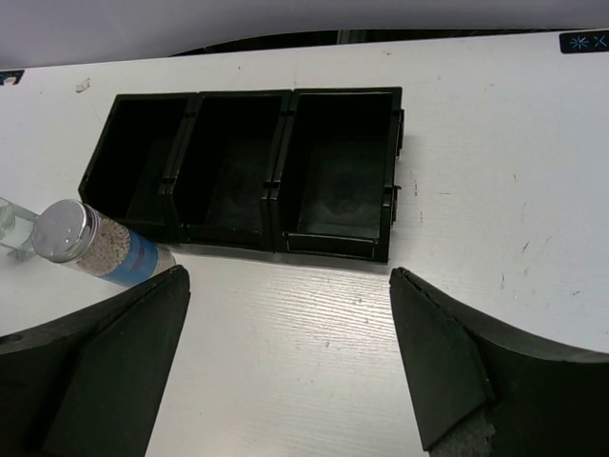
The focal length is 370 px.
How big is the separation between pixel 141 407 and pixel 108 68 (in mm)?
686

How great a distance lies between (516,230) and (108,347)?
15.74 inches

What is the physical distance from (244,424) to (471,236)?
30.5cm

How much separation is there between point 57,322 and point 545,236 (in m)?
0.419

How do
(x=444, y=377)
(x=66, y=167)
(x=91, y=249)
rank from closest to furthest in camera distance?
1. (x=444, y=377)
2. (x=91, y=249)
3. (x=66, y=167)

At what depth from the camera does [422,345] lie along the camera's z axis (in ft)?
0.360

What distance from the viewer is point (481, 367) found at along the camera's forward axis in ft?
0.238

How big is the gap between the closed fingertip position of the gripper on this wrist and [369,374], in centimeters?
25.8

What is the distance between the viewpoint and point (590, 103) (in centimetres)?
41.7

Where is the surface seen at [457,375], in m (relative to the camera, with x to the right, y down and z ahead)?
(0.035, 0.032, 0.084)

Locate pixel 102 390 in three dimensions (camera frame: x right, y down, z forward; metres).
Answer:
(-0.047, 0.037, 0.086)

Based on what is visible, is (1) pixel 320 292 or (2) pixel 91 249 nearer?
(2) pixel 91 249

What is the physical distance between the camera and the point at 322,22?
0.557 m

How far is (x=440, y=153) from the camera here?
0.436 meters

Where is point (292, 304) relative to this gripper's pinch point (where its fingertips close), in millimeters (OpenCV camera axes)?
(-7, 60, 260)

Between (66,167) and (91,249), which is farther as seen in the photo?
(66,167)

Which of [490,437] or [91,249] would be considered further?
[91,249]

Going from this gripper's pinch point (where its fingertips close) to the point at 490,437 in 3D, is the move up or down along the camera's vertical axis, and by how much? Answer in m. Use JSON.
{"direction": "down", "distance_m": 0.023}

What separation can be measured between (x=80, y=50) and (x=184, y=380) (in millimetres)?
596

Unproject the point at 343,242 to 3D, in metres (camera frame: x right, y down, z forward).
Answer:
(0.038, 0.008, 0.376)

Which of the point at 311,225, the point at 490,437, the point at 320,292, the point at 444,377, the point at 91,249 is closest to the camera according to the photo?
the point at 490,437

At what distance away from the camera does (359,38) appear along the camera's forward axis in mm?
550

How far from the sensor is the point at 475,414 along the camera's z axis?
0.076 meters

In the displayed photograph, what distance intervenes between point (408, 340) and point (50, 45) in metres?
0.790

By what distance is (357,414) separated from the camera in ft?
1.165

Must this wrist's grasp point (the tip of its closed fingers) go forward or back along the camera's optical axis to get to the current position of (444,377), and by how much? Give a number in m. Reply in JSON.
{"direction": "back", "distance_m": 0.058}

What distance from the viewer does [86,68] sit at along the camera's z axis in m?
0.646
